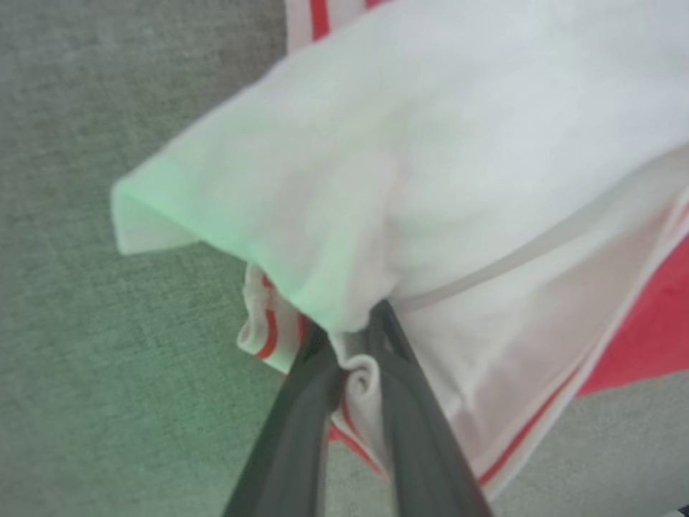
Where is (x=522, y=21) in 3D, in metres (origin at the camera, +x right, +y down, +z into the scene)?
(0.037, -0.050, 0.068)

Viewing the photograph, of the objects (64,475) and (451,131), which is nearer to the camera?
(451,131)

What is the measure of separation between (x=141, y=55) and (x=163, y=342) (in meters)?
0.06

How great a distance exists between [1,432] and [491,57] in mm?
147

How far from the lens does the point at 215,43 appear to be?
65 millimetres

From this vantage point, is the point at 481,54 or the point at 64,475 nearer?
the point at 481,54

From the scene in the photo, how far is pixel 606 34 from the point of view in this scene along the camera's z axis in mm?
70

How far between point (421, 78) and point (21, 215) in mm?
86

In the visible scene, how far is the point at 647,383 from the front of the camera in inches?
4.66

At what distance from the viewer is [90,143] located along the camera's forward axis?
6.9 cm

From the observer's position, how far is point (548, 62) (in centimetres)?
7.0

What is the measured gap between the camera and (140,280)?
79 mm

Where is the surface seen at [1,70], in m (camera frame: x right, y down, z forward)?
(-0.064, -0.035, 0.062)

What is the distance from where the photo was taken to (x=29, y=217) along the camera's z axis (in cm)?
7.2

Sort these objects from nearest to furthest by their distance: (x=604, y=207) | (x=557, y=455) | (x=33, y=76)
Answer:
(x=33, y=76) < (x=604, y=207) < (x=557, y=455)

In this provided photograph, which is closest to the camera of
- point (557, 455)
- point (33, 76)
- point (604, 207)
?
point (33, 76)

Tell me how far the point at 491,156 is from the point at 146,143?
0.236ft

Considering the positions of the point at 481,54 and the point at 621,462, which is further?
the point at 621,462

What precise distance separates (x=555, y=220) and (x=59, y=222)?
11.2 centimetres

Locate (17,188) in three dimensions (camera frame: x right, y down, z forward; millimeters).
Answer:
(-66, -14, 69)

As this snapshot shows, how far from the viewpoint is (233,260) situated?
0.08 m

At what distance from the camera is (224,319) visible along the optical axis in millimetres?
86

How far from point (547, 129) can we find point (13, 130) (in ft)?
0.36
